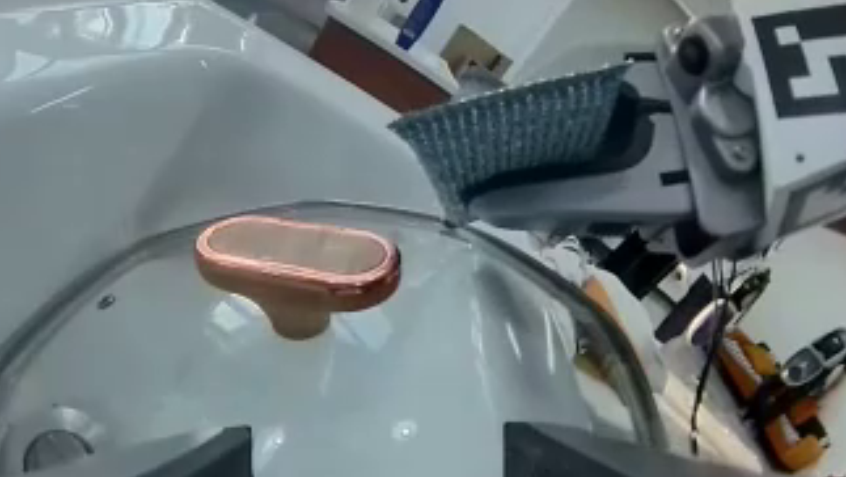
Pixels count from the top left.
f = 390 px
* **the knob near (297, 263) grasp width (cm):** 4.0
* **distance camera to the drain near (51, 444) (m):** 0.145
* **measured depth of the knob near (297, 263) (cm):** 12.3
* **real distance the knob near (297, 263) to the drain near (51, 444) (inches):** 6.5
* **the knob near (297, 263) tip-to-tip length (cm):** 6.5
